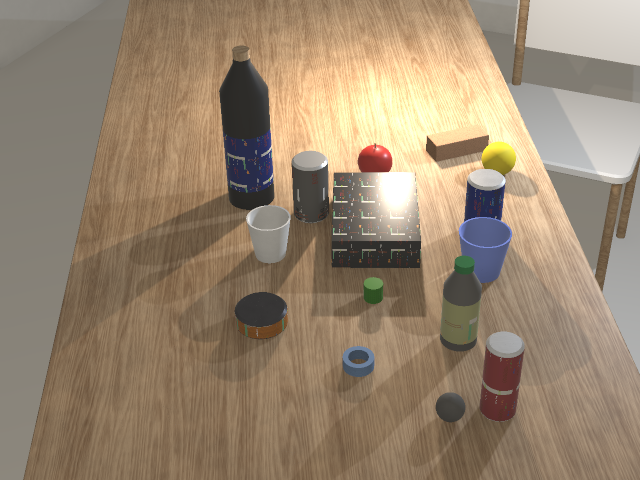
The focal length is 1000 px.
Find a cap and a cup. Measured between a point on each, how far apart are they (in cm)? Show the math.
Cap: at (373, 290), depth ≈ 165.6 cm
Cup: at (485, 236), depth ≈ 173.6 cm
Gap in the image plane ≈ 21.7 cm
Depth gap = 173.6 − 165.6 = 8.0 cm
Total distance = √(gap in the image plane² + depth gap²) = √(21.7² + 8.0²) = 23.1 cm
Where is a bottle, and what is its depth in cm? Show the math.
Position in the image: (461, 306)
Opposite edges: (442, 302), (479, 305)
Size in pixels = √((479 − 442)² + (305 − 302)²) = 37 px
Physical size ≈ 5.6 cm
Depth = focal length × physical size ÷ size in pixels = 1000 × 5.6 ÷ 37 = 151.4 cm
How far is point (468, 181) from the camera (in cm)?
175.1
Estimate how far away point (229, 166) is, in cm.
186.5
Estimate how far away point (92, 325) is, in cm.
164.5
